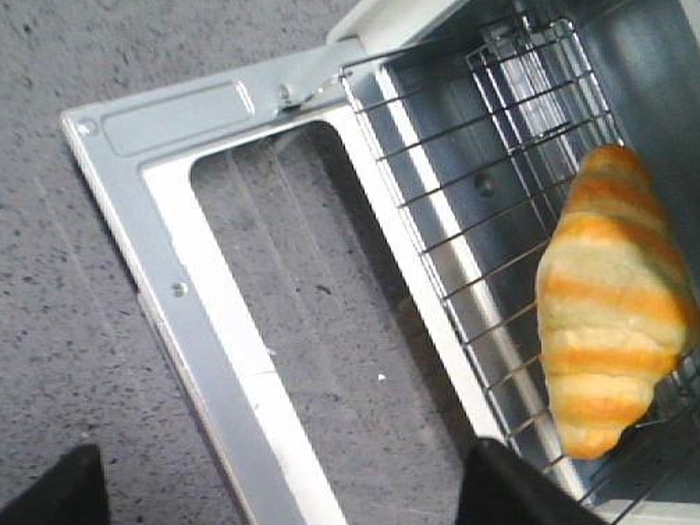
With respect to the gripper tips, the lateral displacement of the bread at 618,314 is 0.141 meters to the right.
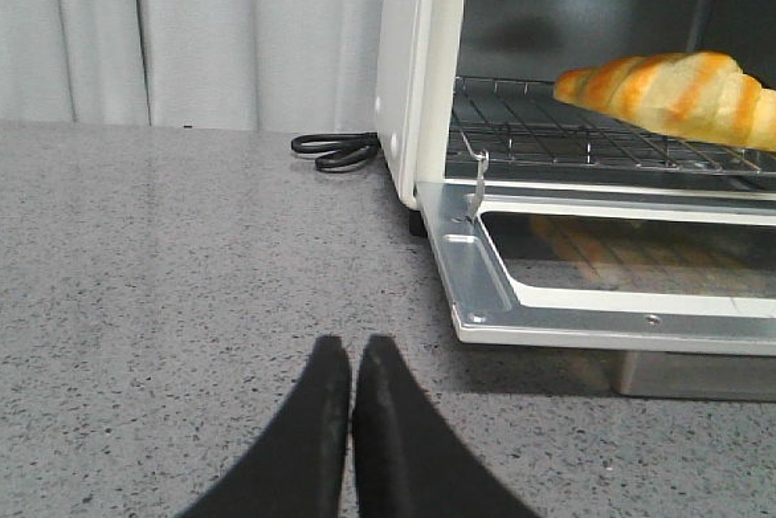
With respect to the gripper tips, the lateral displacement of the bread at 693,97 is 0.205 meters to the right.
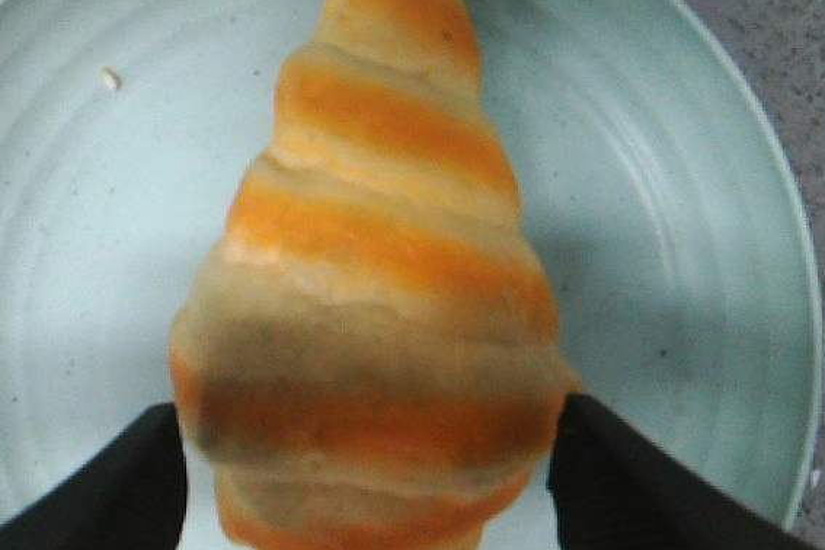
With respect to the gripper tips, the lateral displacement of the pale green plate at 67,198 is 0.068 meters to the left.
